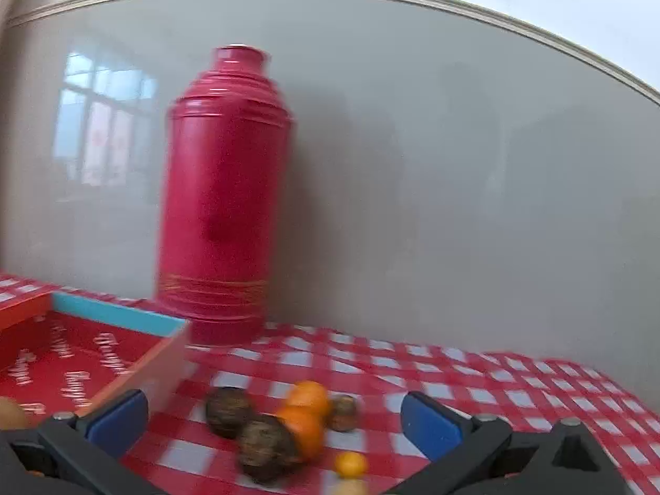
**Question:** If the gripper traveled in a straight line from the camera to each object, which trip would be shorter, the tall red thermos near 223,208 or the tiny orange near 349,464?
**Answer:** the tiny orange

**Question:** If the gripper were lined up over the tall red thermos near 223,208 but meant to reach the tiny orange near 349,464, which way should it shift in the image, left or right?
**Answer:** right

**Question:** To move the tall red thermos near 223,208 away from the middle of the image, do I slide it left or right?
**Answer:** left

